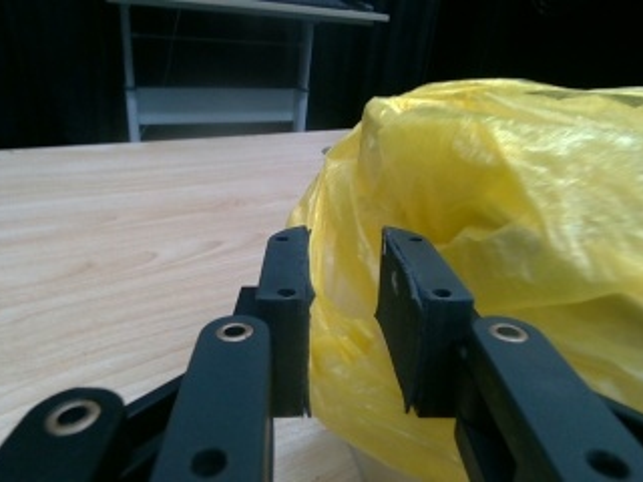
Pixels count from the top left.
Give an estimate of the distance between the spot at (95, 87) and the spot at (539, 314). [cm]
196.9 cm
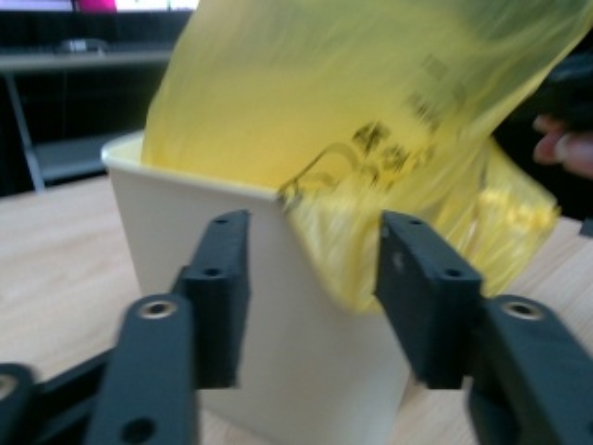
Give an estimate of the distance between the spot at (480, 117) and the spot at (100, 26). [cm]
205.3 cm
